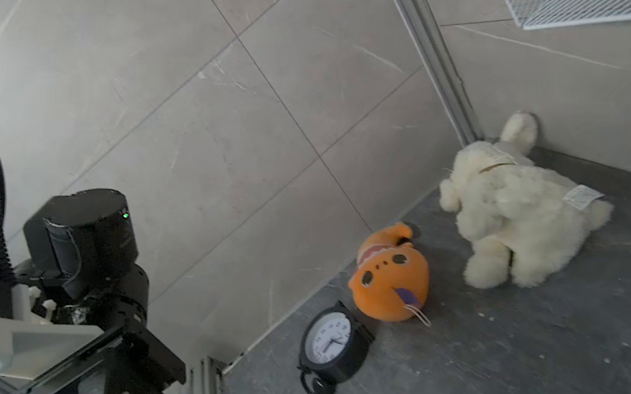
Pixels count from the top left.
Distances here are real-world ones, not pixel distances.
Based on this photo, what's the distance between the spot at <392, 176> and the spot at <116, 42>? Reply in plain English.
About 21.8 inches, straight-line.
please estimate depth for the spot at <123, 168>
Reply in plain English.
Looks like 25.3 inches.
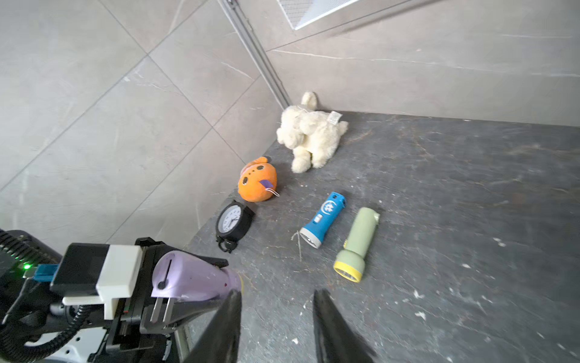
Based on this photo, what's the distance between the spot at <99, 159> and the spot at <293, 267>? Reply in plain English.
About 23.6 inches, straight-line.
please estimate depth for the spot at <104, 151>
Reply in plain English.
Looks like 22.5 inches.
